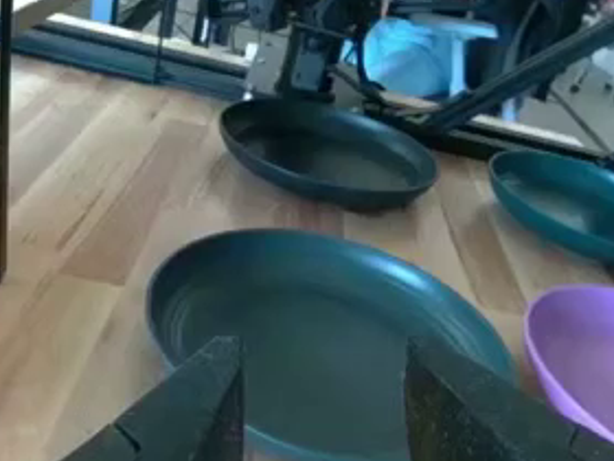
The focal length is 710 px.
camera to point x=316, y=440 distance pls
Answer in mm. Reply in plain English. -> I'd estimate 329 millimetres.
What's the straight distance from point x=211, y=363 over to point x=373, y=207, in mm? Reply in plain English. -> approx 497 millimetres
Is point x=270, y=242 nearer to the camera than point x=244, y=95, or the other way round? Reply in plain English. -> Point x=270, y=242 is closer.
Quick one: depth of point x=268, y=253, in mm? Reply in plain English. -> Maybe 444 millimetres.
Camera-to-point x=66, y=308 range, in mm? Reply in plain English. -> The depth is 378 millimetres.
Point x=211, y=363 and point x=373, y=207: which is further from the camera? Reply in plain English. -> Point x=373, y=207 is more distant.
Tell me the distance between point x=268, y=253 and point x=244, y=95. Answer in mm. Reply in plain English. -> Estimated: 342 millimetres.
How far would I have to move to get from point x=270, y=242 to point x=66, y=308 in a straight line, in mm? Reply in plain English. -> Somewhere around 132 millimetres.
